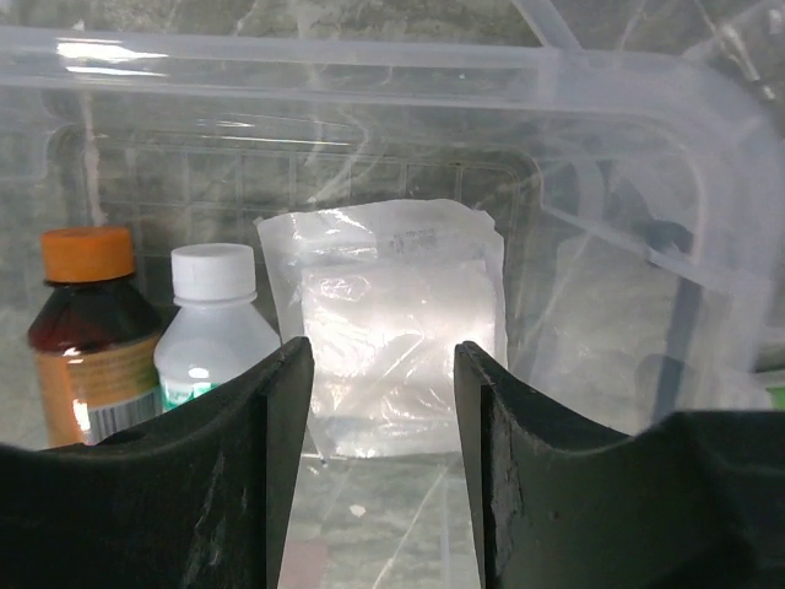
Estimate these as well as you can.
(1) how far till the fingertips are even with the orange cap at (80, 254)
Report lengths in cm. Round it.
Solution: 3 cm ahead.
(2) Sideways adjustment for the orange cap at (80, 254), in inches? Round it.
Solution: Should be 4 in to the left.
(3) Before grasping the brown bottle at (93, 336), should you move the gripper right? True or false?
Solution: false
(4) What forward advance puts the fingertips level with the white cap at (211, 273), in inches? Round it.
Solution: 1 in or so.
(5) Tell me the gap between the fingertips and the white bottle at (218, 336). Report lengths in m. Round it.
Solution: Close to 0.07 m.
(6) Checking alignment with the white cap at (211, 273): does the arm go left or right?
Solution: Looks like left.
